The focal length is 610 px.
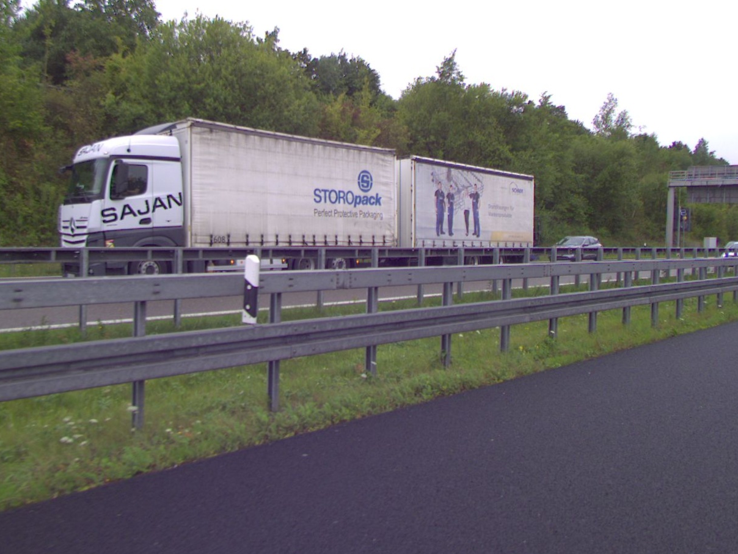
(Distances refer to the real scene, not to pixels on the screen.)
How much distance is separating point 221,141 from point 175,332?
8.22 meters

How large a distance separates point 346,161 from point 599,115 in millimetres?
68151

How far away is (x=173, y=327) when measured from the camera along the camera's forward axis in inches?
320

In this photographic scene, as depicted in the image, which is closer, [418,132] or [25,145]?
[25,145]

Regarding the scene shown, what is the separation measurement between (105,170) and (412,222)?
10.2 meters

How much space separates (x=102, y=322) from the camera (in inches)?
295

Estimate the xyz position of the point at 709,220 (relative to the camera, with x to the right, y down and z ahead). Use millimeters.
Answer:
(44484, -7280, 83886)

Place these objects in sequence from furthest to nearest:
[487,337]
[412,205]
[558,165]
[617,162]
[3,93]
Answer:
[617,162], [558,165], [3,93], [412,205], [487,337]

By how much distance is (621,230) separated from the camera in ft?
207

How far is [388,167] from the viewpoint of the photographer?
64.6 feet

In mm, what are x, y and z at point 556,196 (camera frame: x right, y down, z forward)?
(16836, -7073, 56392)

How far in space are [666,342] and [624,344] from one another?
0.67 metres

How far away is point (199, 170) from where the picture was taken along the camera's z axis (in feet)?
48.0

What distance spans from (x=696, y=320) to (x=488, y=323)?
265 inches

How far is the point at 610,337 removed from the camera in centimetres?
950

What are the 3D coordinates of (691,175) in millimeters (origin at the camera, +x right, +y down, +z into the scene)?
(32282, -9950, 63742)

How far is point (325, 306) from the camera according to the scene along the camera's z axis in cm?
1021

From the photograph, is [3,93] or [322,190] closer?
[322,190]

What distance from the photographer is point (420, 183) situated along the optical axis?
68.7 ft

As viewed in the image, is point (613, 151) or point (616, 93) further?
point (616, 93)

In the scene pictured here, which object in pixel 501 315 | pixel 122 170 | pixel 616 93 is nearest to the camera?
pixel 501 315

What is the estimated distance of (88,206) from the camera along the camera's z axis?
45.2 feet

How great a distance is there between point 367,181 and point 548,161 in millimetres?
34721
